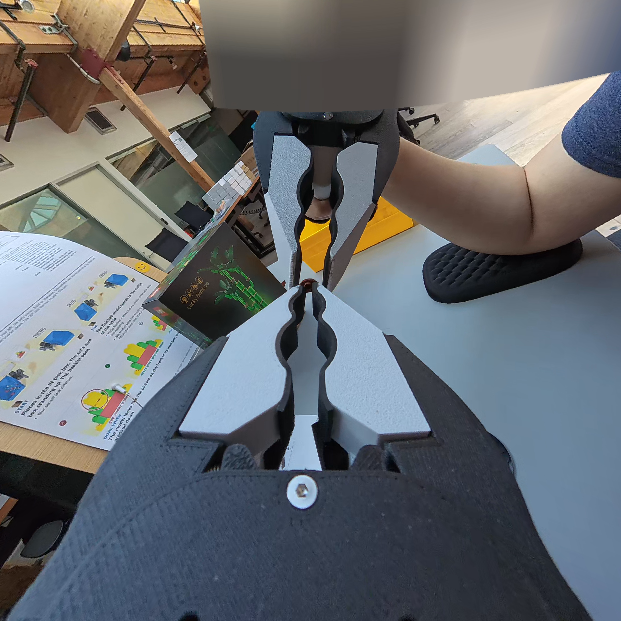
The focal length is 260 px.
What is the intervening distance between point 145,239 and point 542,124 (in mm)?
5358

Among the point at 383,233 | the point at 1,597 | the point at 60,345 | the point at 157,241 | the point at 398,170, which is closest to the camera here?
the point at 398,170

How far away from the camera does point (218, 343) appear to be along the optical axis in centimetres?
9.3

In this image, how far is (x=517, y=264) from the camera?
0.34 meters

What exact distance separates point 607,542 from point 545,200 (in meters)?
0.31

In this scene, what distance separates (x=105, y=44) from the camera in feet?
10.91

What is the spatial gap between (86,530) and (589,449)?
33.1 centimetres

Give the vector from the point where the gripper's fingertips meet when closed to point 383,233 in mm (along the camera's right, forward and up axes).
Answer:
(165, 433, 158)

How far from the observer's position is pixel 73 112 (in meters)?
3.92

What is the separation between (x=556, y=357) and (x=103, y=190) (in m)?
5.93

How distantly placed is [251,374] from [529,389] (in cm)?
31.2

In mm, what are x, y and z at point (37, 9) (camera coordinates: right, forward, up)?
(-3205, 3053, 3531)

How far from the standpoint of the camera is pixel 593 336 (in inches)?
10.36

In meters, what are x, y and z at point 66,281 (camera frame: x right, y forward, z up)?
(-0.397, 0.425, 0.047)

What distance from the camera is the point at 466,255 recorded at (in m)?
0.41

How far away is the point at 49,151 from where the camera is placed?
3.86 metres

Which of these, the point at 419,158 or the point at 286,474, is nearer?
the point at 286,474

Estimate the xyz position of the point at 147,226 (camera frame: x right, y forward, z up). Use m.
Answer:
(-3.001, 4.792, 1.544)

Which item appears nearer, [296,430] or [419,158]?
[419,158]

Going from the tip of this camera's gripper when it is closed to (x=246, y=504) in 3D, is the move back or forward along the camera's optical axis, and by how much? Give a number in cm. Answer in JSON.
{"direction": "back", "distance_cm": 10.4}

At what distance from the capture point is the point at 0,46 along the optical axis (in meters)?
2.63

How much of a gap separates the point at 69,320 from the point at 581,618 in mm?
547

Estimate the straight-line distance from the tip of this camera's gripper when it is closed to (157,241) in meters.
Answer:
3.33

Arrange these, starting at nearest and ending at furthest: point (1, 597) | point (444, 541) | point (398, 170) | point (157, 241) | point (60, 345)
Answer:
point (444, 541) → point (398, 170) → point (60, 345) → point (1, 597) → point (157, 241)

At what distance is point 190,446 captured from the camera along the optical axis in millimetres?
62

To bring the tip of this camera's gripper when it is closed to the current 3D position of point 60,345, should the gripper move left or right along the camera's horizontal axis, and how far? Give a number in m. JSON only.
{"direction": "left", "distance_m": 0.362}

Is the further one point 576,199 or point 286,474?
point 576,199
